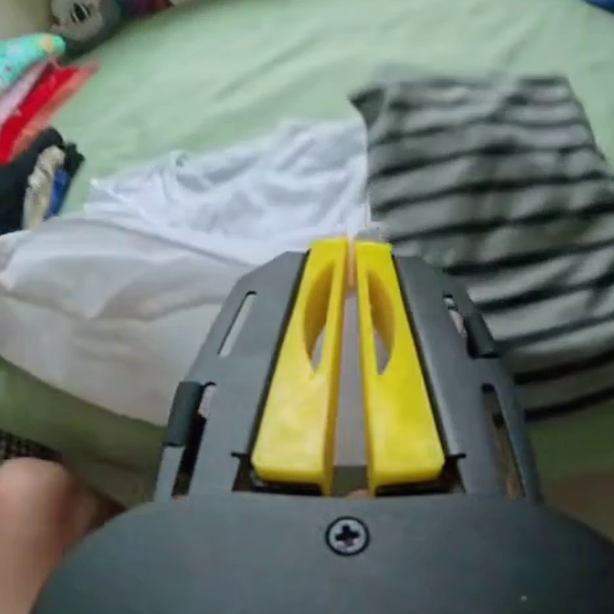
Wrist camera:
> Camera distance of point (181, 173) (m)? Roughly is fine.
0.54 m
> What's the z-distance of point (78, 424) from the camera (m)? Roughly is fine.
0.42 m
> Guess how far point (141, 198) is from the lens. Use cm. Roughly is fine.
54 cm
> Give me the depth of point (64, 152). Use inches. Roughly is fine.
23 in
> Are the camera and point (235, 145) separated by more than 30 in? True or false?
False
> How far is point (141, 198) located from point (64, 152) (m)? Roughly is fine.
0.25 m
